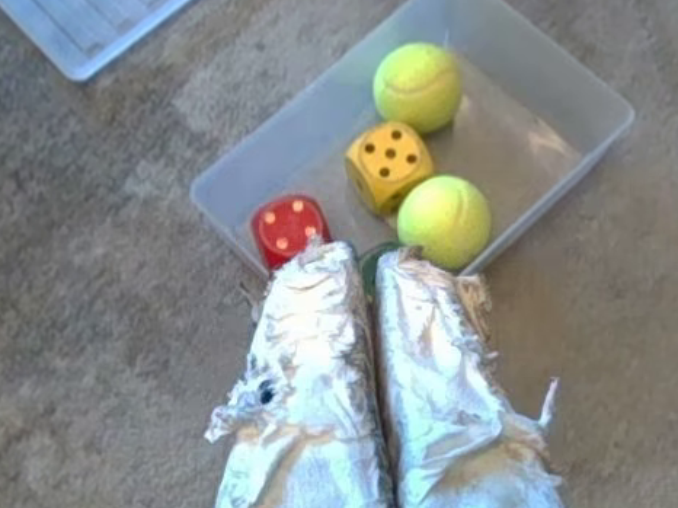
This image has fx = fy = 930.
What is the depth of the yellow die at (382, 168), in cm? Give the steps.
Real size ≈ 6.0 cm
Edges: (359, 192), (417, 134)
Size in pixels = sqrt((417 - 359)^2 + (192 - 134)^2) = 82 px
Depth = focal length * real size / size in pixels = 930 * 6.0 / 82 = 68.0 cm
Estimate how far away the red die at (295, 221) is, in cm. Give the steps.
Real size ≈ 5.1 cm
Edges: (257, 243), (319, 208)
Size in pixels = sqrt((319 - 257)^2 + (243 - 208)^2) = 71 px
Depth = focal length * real size / size in pixels = 930 * 5.1 / 71 = 66.8 cm
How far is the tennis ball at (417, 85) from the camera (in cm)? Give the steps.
Real size ≈ 6.3 cm
Edges: (417, 42), (417, 130)
Size in pixels = 130 - 42 = 88 px
Depth = focal length * real size / size in pixels = 930 * 6.3 / 88 = 66.6 cm
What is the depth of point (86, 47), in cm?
78.3
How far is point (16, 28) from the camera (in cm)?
79.4
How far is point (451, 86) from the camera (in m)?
0.689
